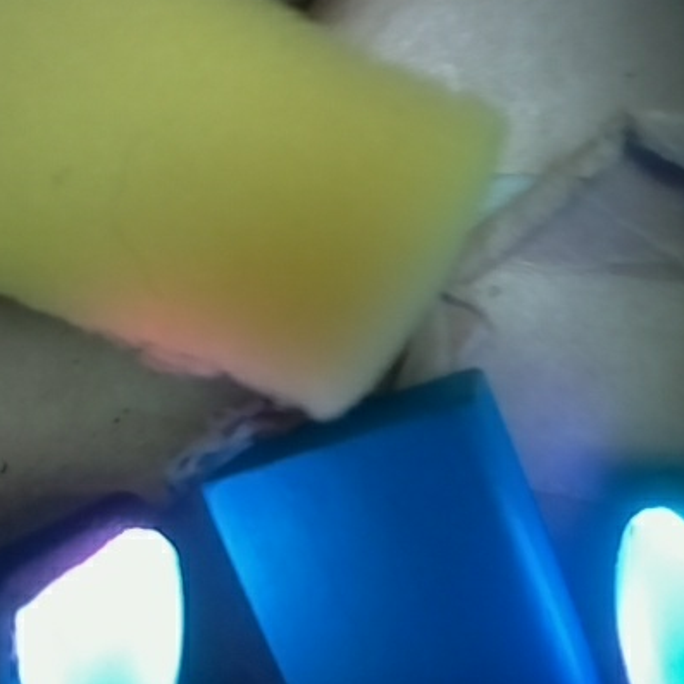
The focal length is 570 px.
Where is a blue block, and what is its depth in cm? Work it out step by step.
Location: (383, 529)
Edges: (270, 650), (548, 541)
Size in the image = √((548 − 270)² + (650 − 541)²) = 299 px
Real size ≈ 2.8 cm
Distance from the camera = focal length × real size / size in the image = 570 × 2.8 / 299 = 5.3 cm
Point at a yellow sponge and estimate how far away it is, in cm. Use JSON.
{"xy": [95, 133], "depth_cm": 4.4}
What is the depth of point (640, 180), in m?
0.07
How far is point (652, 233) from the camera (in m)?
0.07
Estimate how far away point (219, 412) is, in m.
0.07
